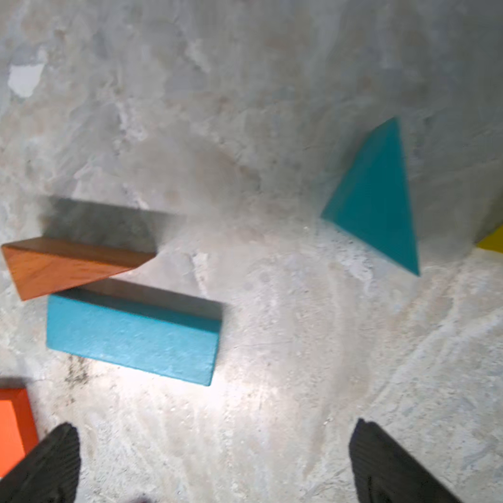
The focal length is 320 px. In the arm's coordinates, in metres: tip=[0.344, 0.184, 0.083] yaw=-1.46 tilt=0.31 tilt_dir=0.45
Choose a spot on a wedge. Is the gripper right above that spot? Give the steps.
Wedge: at (66, 266)
Where the gripper would land: (228, 357)
Gap right in the image ~ -0.072 m
Gap up in the image ~ 0.047 m
Image right, in the arm's axes = (cos(yaw), sin(yaw)) = (cos(-1.46), sin(-1.46)) = (0.111, -0.994)
Image up, in the arm's axes = (-sin(yaw), cos(yaw)) = (0.994, 0.111)
Move = gap right * image right + gap up * image up = -0.072 * (0.111, -0.994) + 0.047 * (0.994, 0.111) = (0.039, 0.077) m
New position = tip + move = (0.344, 0.184) + (0.039, 0.077) = (0.383, 0.261) m
Length of the move = sqrt(0.039**2 + 0.077**2) = 0.086 m
Lined up (within 0.02 m)? 0.086 >= 0.02, so no
